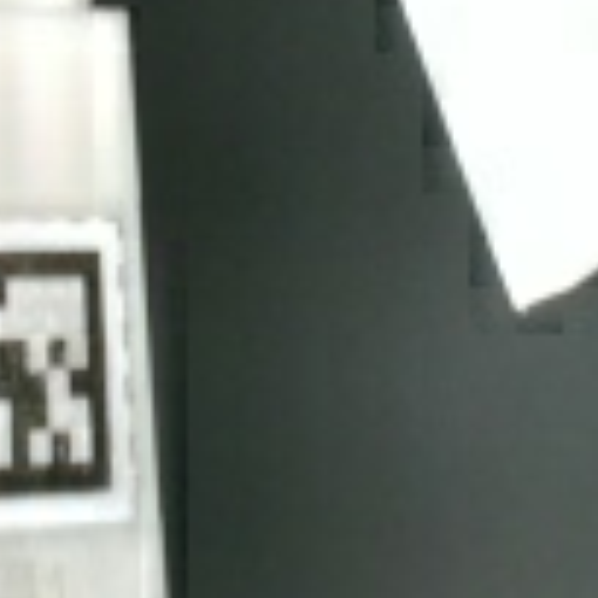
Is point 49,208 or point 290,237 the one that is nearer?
point 49,208

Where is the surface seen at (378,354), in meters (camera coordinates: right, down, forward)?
(0.014, 0.006, 0.167)

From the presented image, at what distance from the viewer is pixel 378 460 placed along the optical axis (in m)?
0.161

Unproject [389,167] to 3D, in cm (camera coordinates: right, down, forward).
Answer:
(1.7, -1.4, 18.0)

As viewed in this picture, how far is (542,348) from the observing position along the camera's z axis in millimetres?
177

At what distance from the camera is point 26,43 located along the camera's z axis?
0.128 m

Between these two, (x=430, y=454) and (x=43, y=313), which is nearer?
(x=43, y=313)

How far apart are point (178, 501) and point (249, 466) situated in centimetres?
1.3

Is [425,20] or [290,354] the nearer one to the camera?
[290,354]

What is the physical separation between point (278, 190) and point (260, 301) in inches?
0.56

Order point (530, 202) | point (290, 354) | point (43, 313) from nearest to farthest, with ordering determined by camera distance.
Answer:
point (43, 313), point (290, 354), point (530, 202)

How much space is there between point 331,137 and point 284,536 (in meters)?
0.048

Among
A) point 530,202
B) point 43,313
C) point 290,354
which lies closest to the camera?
point 43,313

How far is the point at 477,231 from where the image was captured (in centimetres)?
18.1

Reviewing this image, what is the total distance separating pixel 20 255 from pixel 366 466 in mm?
66

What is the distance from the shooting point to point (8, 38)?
128 mm

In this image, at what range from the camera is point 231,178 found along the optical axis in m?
0.170

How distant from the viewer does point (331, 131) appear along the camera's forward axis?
0.179 meters

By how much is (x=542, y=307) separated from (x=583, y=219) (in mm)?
16

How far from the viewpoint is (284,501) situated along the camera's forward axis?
0.154 metres

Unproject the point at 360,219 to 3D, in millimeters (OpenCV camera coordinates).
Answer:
(11, -8, 175)

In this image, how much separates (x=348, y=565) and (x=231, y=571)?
0.78 inches

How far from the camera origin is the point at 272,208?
0.170 m
